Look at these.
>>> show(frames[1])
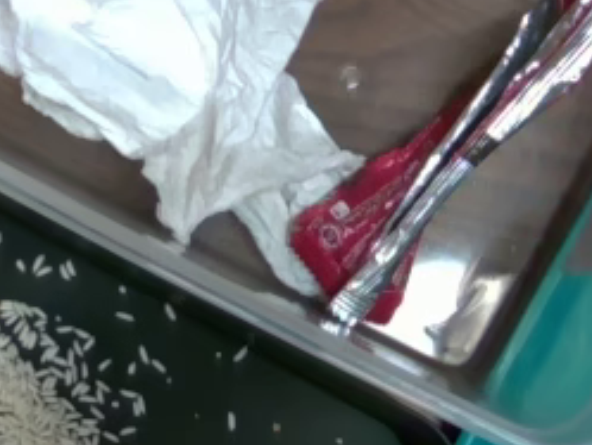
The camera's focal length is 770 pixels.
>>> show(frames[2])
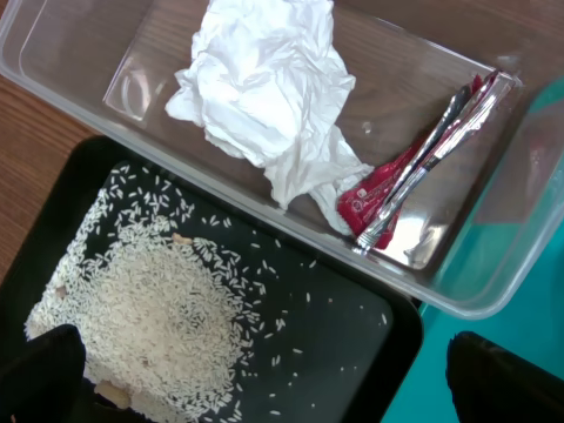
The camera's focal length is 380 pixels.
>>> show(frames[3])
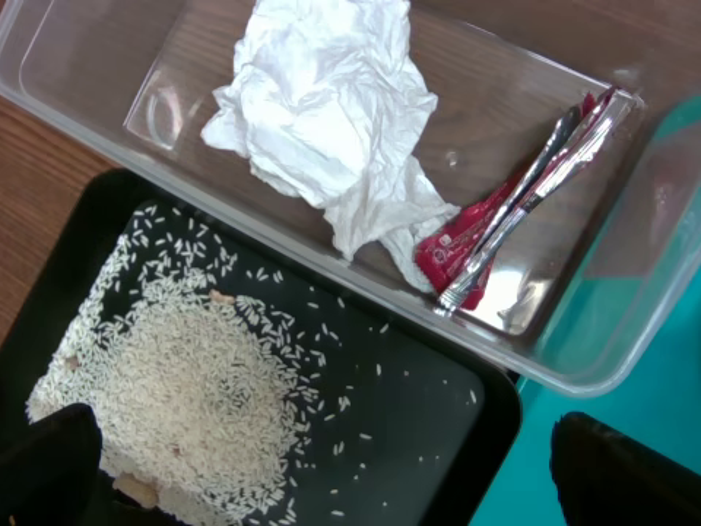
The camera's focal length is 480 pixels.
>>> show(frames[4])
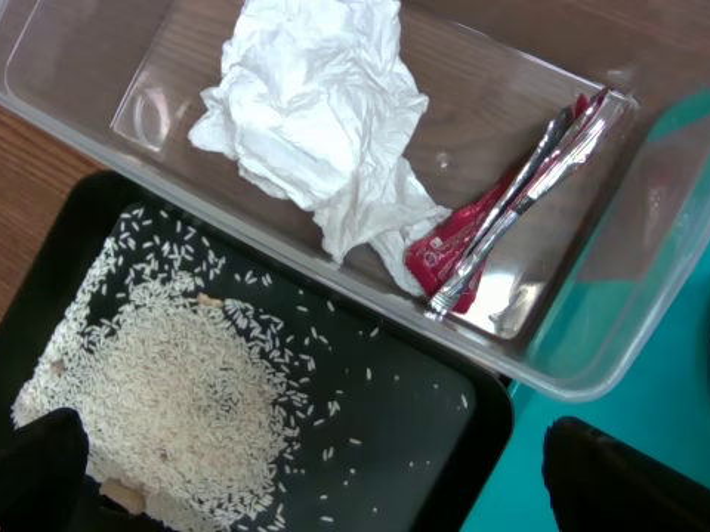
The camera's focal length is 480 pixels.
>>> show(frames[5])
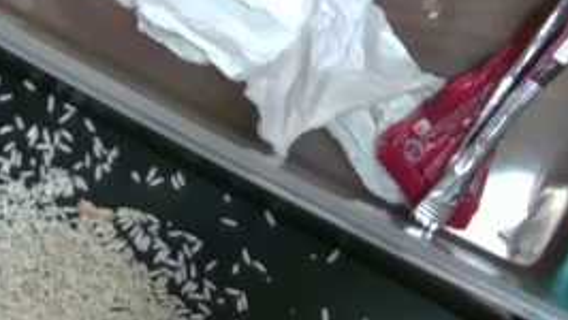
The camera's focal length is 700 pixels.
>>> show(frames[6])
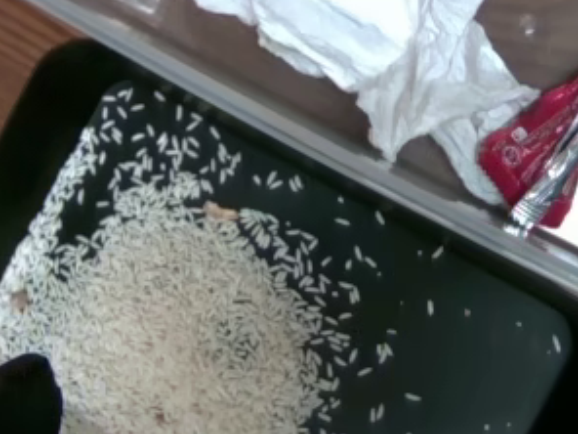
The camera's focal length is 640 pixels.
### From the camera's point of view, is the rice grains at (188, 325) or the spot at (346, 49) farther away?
the rice grains at (188, 325)

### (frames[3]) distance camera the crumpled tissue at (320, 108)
about 10.6 inches

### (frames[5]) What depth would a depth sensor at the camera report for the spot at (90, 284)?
about 11.5 inches

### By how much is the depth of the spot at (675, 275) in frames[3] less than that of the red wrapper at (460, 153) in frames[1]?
2.7 inches

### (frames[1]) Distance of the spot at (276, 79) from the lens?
about 10.1 inches

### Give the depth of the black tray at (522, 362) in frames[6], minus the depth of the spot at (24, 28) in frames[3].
2.1 inches

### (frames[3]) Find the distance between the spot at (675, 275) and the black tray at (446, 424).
about 5.8 inches

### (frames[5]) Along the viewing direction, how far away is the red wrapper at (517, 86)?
about 9.7 inches

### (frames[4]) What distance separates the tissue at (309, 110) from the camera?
about 10.5 inches

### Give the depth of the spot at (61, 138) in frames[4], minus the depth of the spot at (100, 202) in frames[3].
-2.8 inches

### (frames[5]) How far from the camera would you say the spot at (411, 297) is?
about 11.2 inches

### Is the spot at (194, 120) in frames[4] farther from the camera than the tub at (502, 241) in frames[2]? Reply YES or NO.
YES

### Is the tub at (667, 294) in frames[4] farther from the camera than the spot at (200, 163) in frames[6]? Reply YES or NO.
NO

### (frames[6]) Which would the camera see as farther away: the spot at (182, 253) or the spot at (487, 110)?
the spot at (182, 253)

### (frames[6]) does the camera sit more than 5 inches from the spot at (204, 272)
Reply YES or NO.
YES

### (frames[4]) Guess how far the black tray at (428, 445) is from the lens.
about 11.1 inches

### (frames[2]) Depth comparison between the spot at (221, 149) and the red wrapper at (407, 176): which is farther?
the spot at (221, 149)

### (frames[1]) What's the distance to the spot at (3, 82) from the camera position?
about 11.4 inches

